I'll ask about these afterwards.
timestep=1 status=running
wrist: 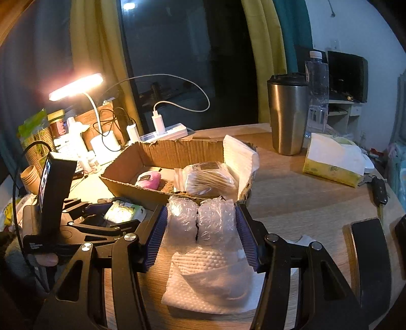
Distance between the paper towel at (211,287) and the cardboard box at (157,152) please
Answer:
About 10.9 in.
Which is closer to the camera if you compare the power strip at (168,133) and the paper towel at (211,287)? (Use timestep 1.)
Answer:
The paper towel.
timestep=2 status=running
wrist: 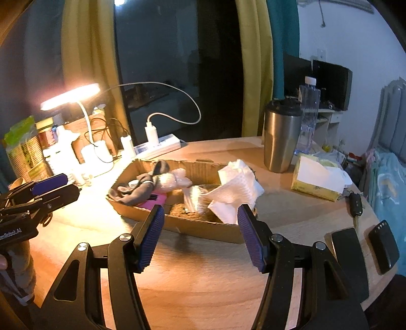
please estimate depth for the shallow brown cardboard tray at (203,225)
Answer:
That's 7.9 in.
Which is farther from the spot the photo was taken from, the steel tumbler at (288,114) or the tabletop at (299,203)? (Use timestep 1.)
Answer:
My answer is the steel tumbler.
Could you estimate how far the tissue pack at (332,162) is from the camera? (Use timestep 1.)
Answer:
It's roughly 7.5 in from the lens.
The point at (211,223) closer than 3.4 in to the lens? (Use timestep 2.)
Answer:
no
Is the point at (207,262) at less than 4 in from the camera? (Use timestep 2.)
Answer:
no
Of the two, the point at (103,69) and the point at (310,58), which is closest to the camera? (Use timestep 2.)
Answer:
the point at (103,69)
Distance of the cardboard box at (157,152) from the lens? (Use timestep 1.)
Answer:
It's about 12.9 in away.
